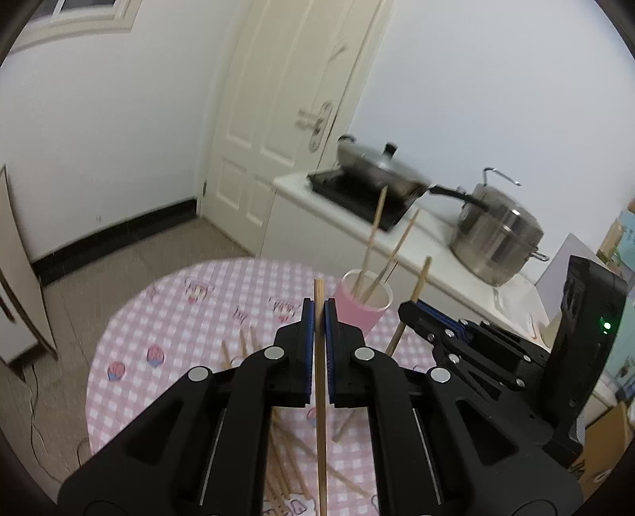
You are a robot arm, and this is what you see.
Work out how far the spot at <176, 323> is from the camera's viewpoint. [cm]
30.4
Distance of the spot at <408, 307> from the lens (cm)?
17.0
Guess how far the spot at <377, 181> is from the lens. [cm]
63.8
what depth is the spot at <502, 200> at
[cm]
52.0
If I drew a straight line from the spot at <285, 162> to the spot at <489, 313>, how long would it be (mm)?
1099
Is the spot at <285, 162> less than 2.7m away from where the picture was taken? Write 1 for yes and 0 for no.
1
